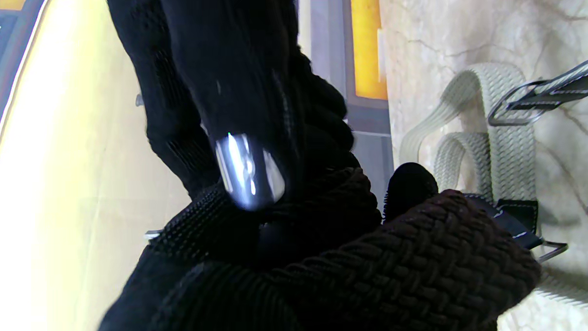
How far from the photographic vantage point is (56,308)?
336mm

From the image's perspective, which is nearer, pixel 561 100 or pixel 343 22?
pixel 561 100

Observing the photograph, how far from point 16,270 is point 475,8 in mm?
642

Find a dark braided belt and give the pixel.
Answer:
[398, 266]

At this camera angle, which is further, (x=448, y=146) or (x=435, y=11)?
(x=435, y=11)

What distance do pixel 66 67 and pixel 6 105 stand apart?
0.106 m

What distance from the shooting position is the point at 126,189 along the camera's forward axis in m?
0.394

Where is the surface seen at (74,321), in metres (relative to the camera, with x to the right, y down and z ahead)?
(-0.292, 0.207, 0.334)

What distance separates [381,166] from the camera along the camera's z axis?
481mm

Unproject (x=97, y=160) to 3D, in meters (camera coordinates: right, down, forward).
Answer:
(-0.300, -0.008, 0.401)

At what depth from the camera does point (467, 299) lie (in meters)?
0.072

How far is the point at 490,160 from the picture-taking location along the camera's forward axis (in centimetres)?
22.4

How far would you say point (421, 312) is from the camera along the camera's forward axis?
7.1 cm

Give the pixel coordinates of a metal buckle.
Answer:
[248,172]

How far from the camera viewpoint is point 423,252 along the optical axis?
77 mm

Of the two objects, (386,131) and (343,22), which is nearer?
(386,131)

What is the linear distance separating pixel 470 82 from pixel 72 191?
522mm

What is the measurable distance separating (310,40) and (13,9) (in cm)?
53.3

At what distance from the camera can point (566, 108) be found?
18.4cm
